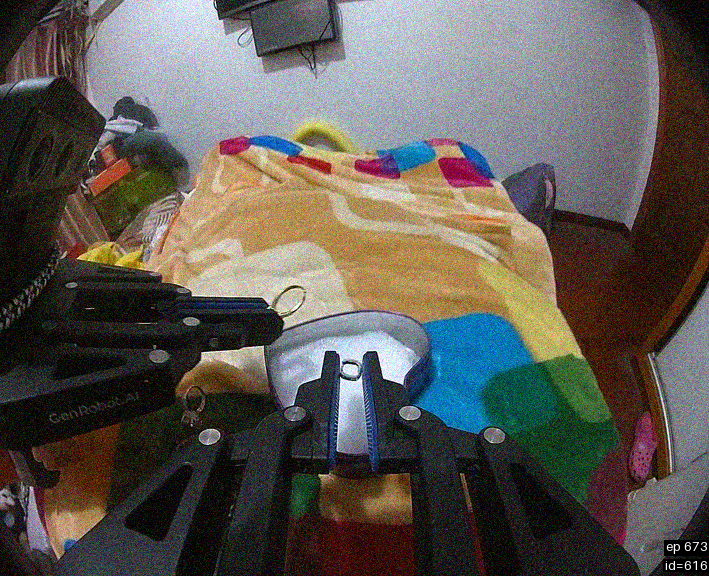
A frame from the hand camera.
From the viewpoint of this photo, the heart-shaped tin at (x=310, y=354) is 17 centimeters away.
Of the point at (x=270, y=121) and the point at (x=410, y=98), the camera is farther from the point at (x=270, y=121).
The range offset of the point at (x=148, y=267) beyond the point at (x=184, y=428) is 19 centimeters.
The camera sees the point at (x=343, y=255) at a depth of 27 centimeters.
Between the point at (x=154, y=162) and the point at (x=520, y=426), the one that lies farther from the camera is the point at (x=154, y=162).
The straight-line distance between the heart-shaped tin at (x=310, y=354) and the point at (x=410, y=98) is 134 centimeters.
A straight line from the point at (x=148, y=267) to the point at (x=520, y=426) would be 48 centimeters long.
